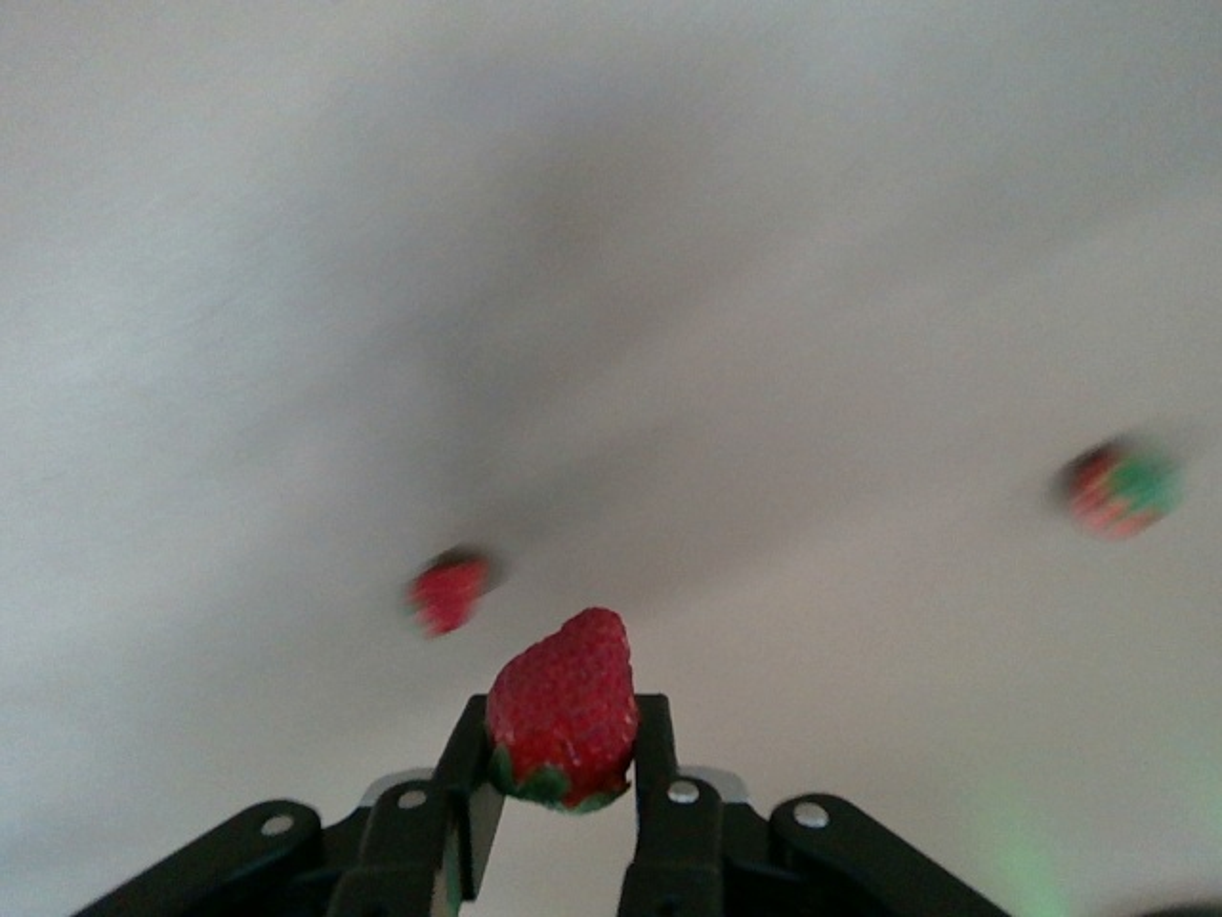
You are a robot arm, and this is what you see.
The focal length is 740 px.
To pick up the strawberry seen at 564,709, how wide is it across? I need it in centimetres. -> My estimate is 3.0 cm.
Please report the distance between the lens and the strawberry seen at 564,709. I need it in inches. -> 5.3 in.
